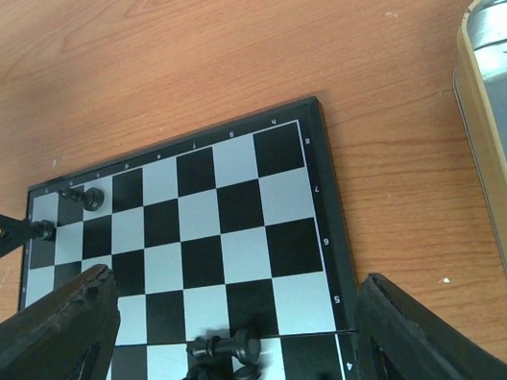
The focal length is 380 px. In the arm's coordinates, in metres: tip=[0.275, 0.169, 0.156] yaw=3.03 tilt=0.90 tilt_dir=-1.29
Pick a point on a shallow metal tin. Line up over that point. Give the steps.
Shallow metal tin: at (498, 74)
Spot straight below the gripper: (347, 285)
Gap right in the picture: about 0.094 m
Gap up in the picture: about 0.113 m
Picture right, in the arm's axes = (cos(yaw), sin(yaw)) = (cos(3.03), sin(3.03)) = (-0.994, 0.111)
Picture up, in the arm's axes = (-sin(yaw), cos(yaw)) = (-0.111, -0.994)
Move = gap right * picture right + gap up * picture up = 0.094 * (-0.994, 0.111) + 0.113 * (-0.111, -0.994) = (-0.106, -0.102) m
Goal = tip + move = (0.275, 0.169) + (-0.106, -0.102) = (0.169, 0.067) m
Distance to move = sqrt((-0.106)^2 + (-0.102)^2) = 0.147 m
Lined up before the move (within 0.02 m)? 0.147 >= 0.02, so no
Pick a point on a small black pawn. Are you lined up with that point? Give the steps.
Small black pawn: at (93, 198)
Spot straight below the gripper: (347, 285)
Gap right in the picture: about -0.189 m
Gap up in the picture: about 0.066 m
Picture right, in the arm's axes = (cos(yaw), sin(yaw)) = (cos(3.03), sin(3.03)) = (-0.994, 0.111)
Picture up, in the arm's axes = (-sin(yaw), cos(yaw)) = (-0.111, -0.994)
Move = gap right * picture right + gap up * picture up = -0.189 * (-0.994, 0.111) + 0.066 * (-0.111, -0.994) = (0.181, -0.087) m
Goal = tip + move = (0.275, 0.169) + (0.181, -0.087) = (0.456, 0.082) m
Distance to move = sqrt(0.181^2 + (-0.087)^2) = 0.201 m
Lined up (within 0.02 m)? 0.201 >= 0.02, so no
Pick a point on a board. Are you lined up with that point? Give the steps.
Board: at (217, 229)
Spot straight below the gripper: (347, 285)
Gap right in the picture: about -0.080 m
Gap up in the picture: about 0.035 m
Picture right, in the arm's axes = (cos(yaw), sin(yaw)) = (cos(3.03), sin(3.03)) = (-0.994, 0.111)
Picture up, in the arm's axes = (-sin(yaw), cos(yaw)) = (-0.111, -0.994)
Move = gap right * picture right + gap up * picture up = -0.080 * (-0.994, 0.111) + 0.035 * (-0.111, -0.994) = (0.076, -0.044) m
Goal = tip + move = (0.275, 0.169) + (0.076, -0.044) = (0.351, 0.125) m
Distance to move = sqrt(0.076^2 + (-0.044)^2) = 0.088 m
Lined up (within 0.02 m)? 0.088 >= 0.02, so no
